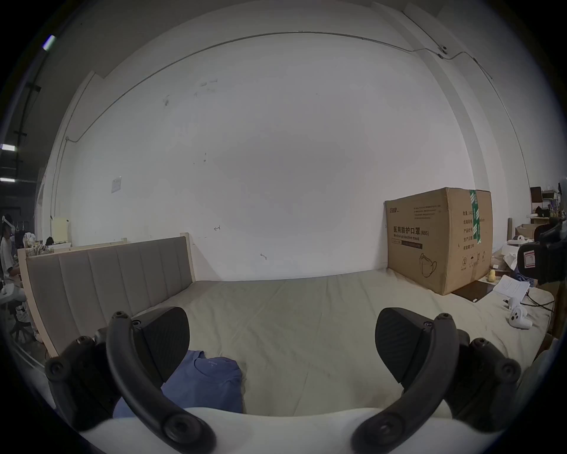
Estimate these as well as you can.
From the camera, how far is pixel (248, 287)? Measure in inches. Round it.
40in
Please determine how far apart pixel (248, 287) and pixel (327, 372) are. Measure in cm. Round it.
78cm
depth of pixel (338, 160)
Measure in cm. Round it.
111cm
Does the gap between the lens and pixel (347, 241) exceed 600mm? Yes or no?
yes
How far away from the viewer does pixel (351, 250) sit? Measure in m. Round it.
1.13m
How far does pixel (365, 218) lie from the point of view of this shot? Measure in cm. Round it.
112cm
